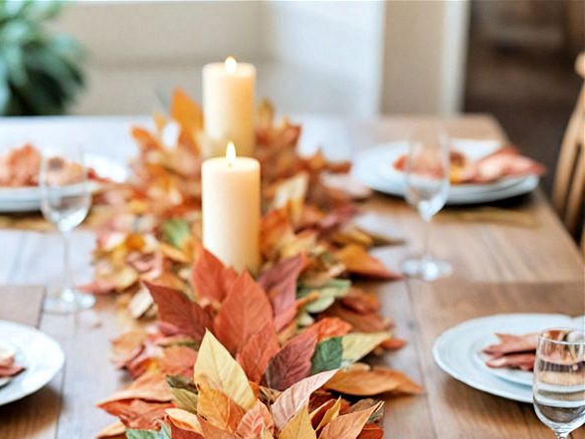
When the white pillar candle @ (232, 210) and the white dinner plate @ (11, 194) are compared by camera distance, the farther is the white dinner plate.
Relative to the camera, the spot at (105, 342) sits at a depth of 2.07 metres.
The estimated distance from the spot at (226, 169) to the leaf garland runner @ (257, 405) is 0.45 metres.
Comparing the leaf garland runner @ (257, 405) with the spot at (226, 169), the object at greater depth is the spot at (226, 169).
